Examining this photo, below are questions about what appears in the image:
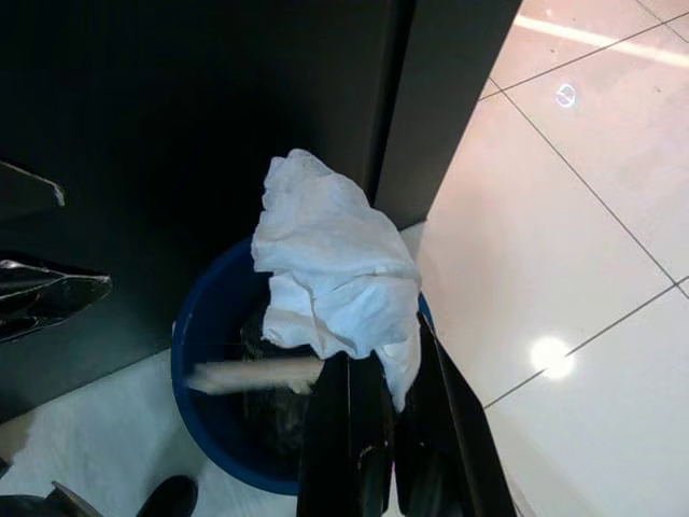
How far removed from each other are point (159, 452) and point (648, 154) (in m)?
1.192

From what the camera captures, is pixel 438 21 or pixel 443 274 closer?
pixel 438 21

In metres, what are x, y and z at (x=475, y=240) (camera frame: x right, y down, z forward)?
(0.260, -0.025, 0.862)

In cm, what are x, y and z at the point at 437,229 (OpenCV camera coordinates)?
(18.5, -4.6, 86.6)

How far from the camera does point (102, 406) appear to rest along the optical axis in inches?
26.72

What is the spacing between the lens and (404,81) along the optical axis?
45.9 centimetres

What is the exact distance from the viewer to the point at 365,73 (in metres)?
0.421

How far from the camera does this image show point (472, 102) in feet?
1.856

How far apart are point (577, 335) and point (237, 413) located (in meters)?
0.610

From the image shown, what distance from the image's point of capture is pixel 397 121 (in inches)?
20.33

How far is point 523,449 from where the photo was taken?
68.8cm

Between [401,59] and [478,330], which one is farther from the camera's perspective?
[478,330]

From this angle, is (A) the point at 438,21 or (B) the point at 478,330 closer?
(A) the point at 438,21

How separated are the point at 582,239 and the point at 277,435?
0.712 meters

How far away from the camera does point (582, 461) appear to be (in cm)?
68.8

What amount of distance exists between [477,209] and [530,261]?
14.7 centimetres

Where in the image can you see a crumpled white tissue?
(333,276)

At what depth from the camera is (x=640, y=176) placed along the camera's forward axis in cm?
98.6
